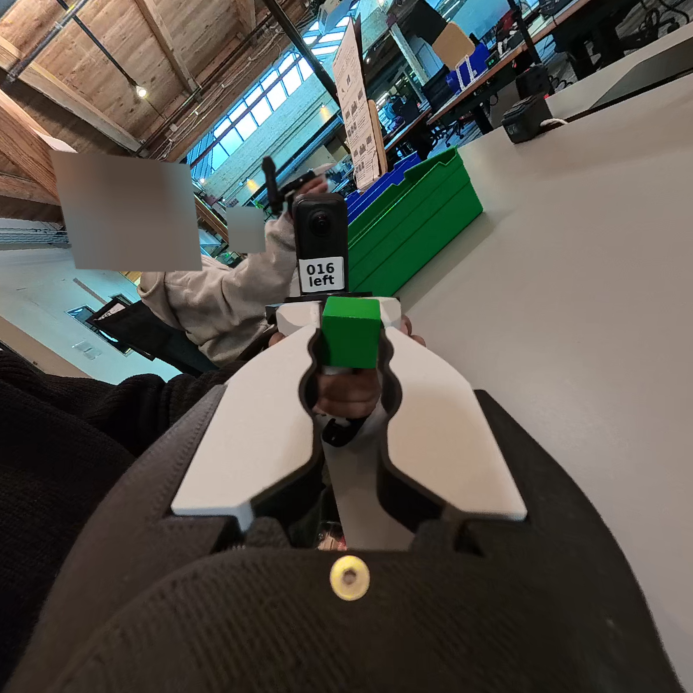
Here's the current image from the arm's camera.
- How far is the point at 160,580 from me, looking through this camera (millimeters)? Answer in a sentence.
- The point at 160,580 sits 53 mm from the camera.
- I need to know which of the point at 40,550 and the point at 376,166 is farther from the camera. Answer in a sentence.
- For the point at 40,550 versus the point at 376,166, the deeper object is the point at 376,166.
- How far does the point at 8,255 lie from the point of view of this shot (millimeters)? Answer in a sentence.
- The camera sees the point at 8,255 at a depth of 4087 mm.
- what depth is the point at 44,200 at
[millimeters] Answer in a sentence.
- The camera is separated from the point at 44,200 by 4206 mm.
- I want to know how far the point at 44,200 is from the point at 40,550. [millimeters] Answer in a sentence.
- The distance of the point at 44,200 from the point at 40,550 is about 5666 mm.
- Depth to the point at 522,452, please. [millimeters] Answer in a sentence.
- In camera coordinates, the point at 522,452 has a depth of 75 mm.
